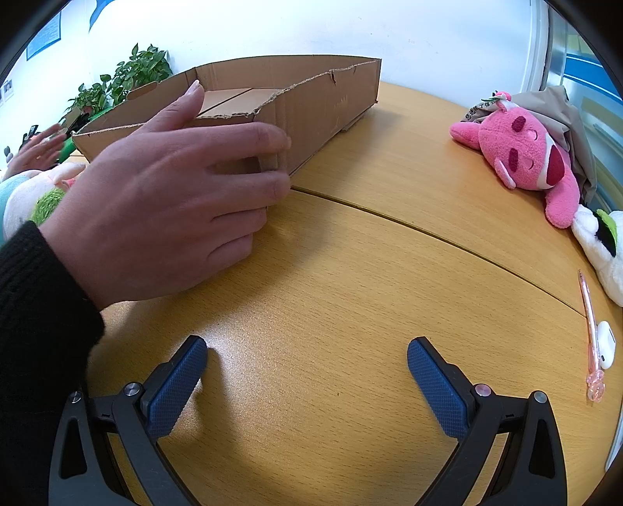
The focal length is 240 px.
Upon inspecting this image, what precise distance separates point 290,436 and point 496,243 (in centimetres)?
20.9

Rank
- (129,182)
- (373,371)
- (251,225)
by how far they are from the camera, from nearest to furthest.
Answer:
(129,182) → (373,371) → (251,225)

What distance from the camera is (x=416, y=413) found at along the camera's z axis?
0.095 m

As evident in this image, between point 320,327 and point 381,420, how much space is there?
0.196 feet

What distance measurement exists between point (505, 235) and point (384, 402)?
0.617 feet

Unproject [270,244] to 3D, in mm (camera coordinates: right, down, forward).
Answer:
(-25, -16, 160)

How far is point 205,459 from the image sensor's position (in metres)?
0.082

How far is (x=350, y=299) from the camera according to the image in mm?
135

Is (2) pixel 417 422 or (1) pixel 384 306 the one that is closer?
(2) pixel 417 422

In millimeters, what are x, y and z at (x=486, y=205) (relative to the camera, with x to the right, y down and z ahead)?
(183, -65, 189)

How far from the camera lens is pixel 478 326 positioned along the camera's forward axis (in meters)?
0.120

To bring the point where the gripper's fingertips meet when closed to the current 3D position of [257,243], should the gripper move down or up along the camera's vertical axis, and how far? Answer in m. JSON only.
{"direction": "up", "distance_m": 0.054}

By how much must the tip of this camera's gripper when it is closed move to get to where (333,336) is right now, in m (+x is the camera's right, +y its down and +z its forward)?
(0.013, 0.000, -0.006)

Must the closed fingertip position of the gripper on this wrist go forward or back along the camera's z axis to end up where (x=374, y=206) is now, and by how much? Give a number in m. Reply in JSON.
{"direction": "forward", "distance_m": 0.050}

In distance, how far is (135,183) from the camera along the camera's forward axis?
0.081 m

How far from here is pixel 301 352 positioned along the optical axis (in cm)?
11.8

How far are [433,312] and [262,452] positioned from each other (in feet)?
0.399

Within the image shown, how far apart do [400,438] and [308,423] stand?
0.152 feet

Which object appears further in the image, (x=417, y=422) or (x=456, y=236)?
(x=456, y=236)

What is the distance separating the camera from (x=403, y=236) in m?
0.162

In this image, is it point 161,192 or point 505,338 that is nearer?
point 161,192

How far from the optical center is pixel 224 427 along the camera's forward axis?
94 millimetres

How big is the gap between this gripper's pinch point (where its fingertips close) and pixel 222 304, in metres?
0.054

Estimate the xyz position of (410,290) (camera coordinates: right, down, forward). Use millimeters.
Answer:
(63, 14, 137)

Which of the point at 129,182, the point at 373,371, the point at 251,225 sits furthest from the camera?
the point at 251,225

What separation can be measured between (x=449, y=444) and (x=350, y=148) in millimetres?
278

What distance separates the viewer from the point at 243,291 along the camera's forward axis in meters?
0.140
